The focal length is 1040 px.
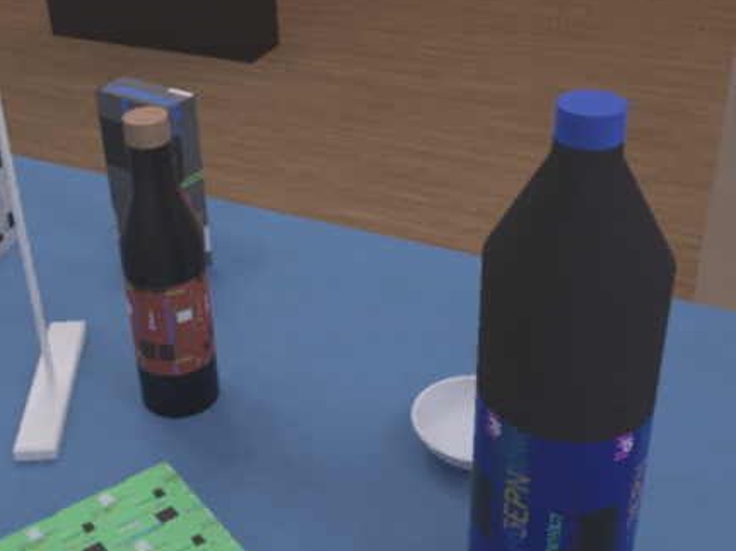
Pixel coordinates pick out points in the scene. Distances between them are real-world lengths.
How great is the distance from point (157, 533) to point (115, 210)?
375 millimetres

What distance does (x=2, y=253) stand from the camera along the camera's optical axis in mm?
970

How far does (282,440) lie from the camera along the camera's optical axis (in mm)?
748

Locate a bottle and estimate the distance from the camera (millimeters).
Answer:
(166, 277), 702 millimeters

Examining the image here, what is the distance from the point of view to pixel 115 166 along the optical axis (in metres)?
0.910

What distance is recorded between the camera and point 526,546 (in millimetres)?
558

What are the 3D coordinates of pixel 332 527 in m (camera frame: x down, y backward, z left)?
(0.161, -0.678, 0.024)

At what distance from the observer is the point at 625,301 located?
0.475 m

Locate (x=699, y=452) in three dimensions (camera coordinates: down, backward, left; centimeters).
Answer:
(11.9, -74.0, -22.0)

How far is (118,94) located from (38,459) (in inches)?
12.52

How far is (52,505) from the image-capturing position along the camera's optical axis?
2.266 feet

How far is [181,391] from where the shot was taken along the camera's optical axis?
0.755 meters

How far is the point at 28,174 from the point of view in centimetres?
111.8
